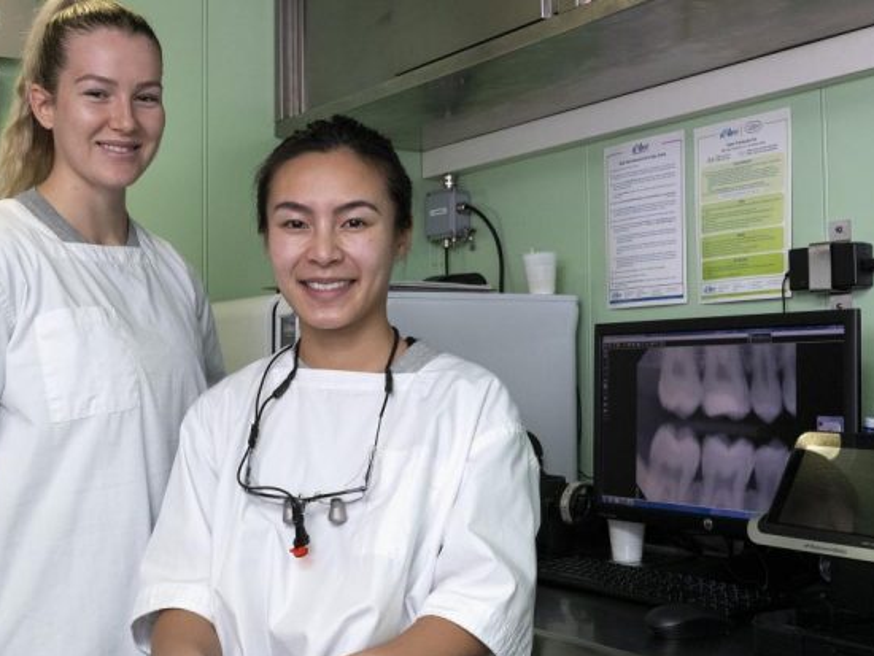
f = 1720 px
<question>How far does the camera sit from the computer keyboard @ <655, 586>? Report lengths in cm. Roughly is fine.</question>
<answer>235 centimetres.</answer>
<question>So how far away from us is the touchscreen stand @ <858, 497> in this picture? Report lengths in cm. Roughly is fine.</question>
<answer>199 centimetres.</answer>
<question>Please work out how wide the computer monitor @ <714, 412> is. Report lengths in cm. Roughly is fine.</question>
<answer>42 centimetres.</answer>
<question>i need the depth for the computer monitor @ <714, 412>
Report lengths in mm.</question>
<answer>2449 millimetres.</answer>
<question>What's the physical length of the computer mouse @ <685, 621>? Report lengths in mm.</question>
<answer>108 millimetres.</answer>
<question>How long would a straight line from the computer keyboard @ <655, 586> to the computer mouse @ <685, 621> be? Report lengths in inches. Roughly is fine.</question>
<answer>7 inches.</answer>
